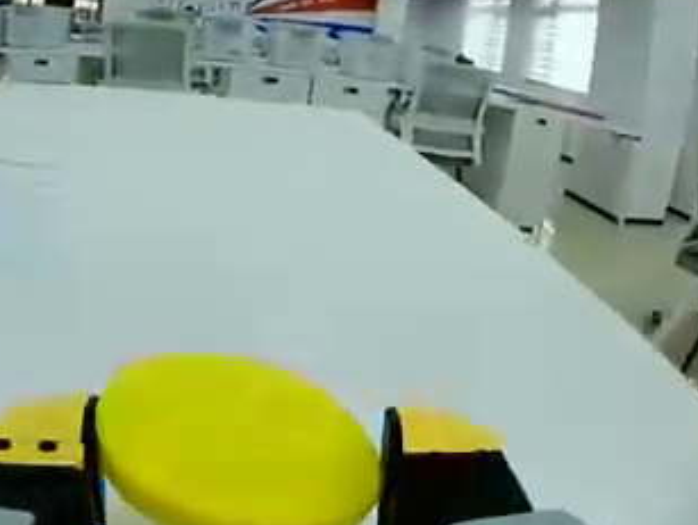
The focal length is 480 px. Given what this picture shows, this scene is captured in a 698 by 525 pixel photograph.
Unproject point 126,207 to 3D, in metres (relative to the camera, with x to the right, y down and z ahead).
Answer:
(-0.174, -0.040, 0.347)

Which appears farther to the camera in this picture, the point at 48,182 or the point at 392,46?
the point at 392,46

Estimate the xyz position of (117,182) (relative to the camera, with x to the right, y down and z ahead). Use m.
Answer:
(-0.207, -0.068, 0.390)

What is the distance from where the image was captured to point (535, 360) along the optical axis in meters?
0.259

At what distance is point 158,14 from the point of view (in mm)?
1933

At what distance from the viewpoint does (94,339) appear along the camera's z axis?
202mm

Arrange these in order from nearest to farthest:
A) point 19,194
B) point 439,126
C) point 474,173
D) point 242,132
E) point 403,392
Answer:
point 403,392 < point 19,194 < point 242,132 < point 439,126 < point 474,173

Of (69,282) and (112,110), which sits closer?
(69,282)

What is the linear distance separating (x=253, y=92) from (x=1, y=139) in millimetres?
1928

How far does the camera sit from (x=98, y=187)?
1.223 ft

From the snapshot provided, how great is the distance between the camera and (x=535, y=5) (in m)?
4.910

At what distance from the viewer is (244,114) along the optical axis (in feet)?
2.663

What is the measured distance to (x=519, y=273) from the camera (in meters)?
0.368

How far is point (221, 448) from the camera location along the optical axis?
90 millimetres

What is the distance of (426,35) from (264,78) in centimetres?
417.7

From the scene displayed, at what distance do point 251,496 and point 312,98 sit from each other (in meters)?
2.395

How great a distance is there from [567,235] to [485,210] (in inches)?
114.27

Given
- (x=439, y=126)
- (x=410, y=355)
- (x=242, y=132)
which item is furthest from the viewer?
(x=439, y=126)

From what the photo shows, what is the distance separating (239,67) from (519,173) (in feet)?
5.742

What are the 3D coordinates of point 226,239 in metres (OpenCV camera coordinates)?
(-0.086, -0.015, 0.331)

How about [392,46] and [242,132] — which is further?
[392,46]

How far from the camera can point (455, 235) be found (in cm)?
42.3

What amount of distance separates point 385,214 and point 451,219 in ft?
0.231
